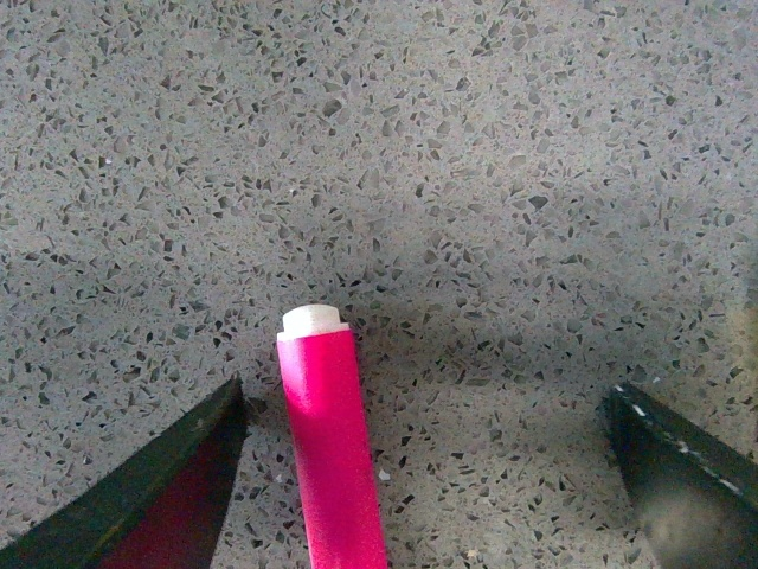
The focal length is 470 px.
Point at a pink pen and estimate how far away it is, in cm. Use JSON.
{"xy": [316, 346], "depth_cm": 8.6}
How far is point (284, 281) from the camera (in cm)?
9.7
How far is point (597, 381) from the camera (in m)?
0.094
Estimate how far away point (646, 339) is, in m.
0.094
